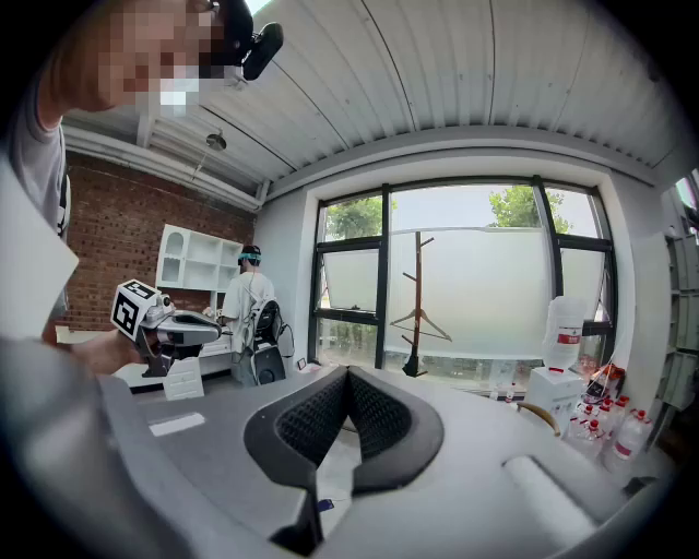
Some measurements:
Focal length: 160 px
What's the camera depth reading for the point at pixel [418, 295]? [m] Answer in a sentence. Looking through the camera, the point at pixel [418, 295] is about 0.96 m away.
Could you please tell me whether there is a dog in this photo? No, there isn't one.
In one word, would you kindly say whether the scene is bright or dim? Bright
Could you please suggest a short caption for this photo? Gripper's view of a bright room
